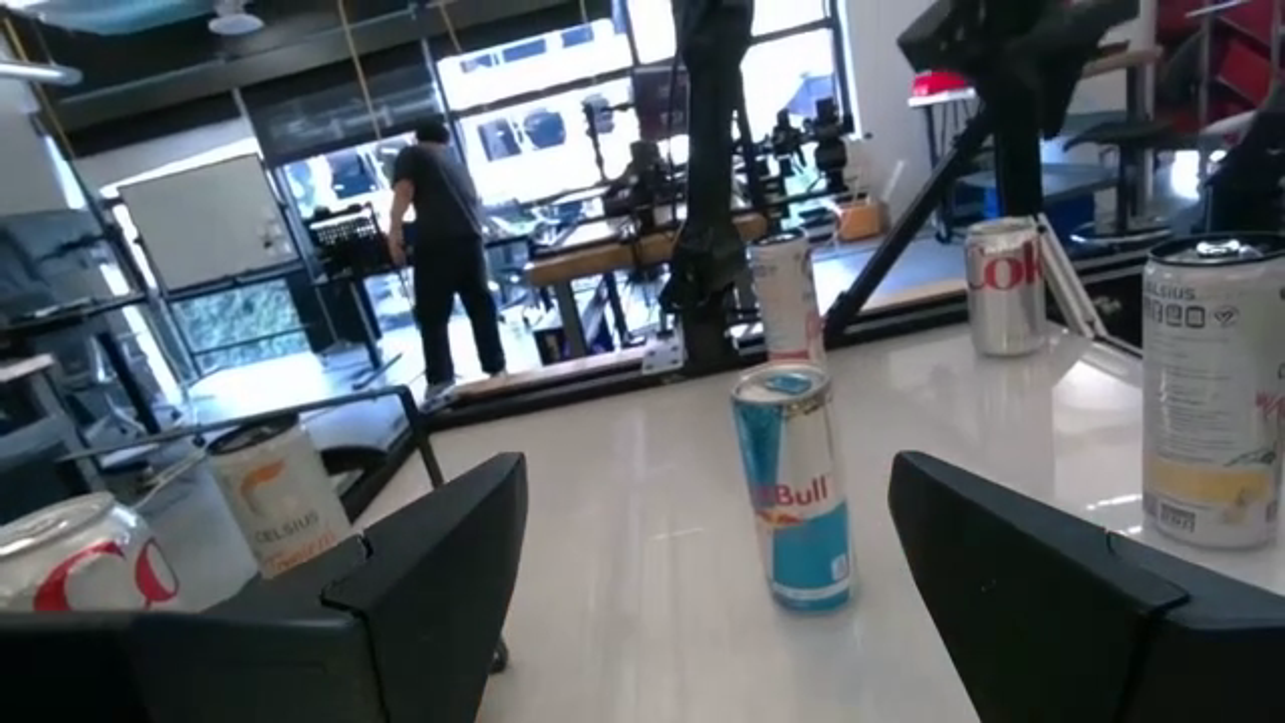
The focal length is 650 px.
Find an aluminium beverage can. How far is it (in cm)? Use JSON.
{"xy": [784, 390], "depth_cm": 33.4}
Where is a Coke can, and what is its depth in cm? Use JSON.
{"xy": [1000, 248], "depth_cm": 60.4}
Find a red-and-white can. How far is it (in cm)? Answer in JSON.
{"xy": [83, 559], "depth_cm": 28.2}
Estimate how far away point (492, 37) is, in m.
3.782
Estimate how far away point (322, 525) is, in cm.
40.7
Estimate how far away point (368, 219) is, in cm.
372.0
